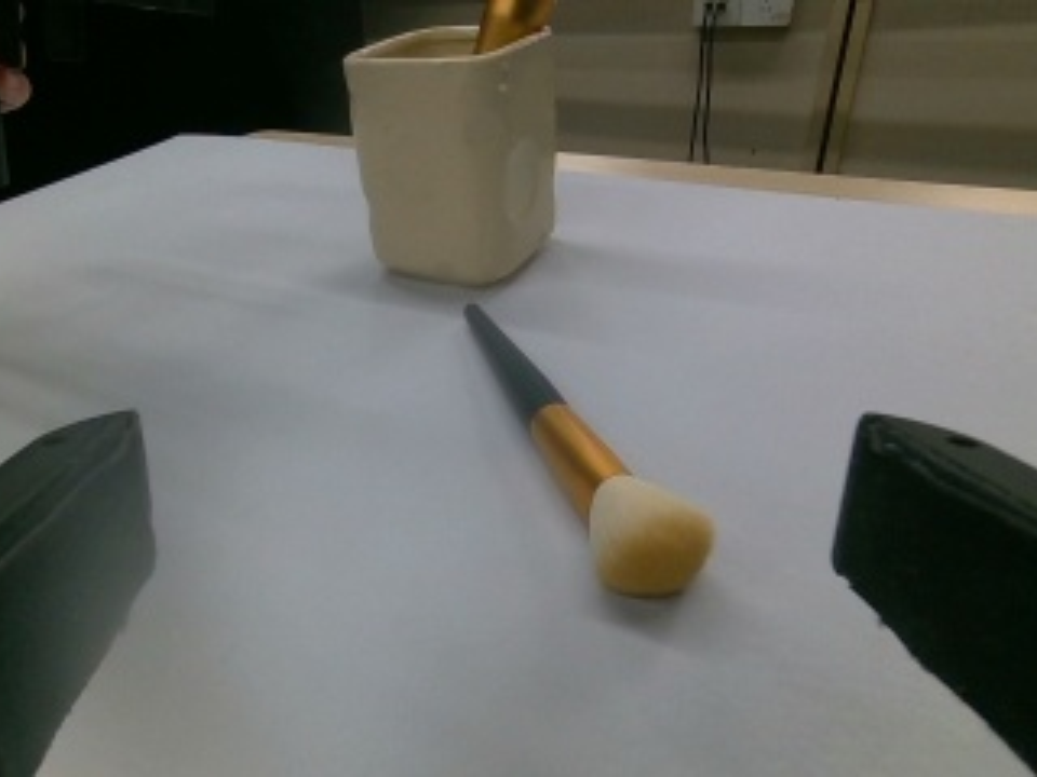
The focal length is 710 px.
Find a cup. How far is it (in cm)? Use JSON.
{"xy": [455, 108], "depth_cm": 29.9}
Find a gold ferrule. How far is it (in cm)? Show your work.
Location: (581, 461)
Edge pixels: (554, 475), (595, 434)
Size in the image = sqrt((595 - 554)**2 + (475 - 434)**2) = 58 px
Real size ~ 1.9 cm
Depth = focal length * real size / size in the image = 710 * 1.9 / 58 = 23.3 cm
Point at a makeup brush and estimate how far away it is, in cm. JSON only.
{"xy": [649, 529], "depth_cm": 17.9}
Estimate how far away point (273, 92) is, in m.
1.276
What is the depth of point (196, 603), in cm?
20.8
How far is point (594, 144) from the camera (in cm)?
155.9
